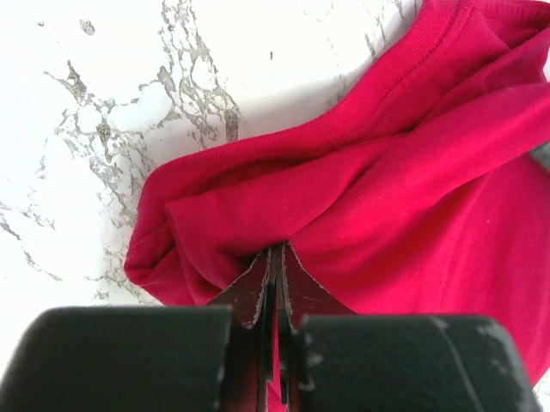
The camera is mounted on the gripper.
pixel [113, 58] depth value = 12 centimetres.
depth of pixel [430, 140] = 14 centimetres.
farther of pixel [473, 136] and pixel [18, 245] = Pixel [473, 136].
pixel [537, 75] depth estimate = 17 centimetres.
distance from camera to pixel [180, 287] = 14 centimetres.
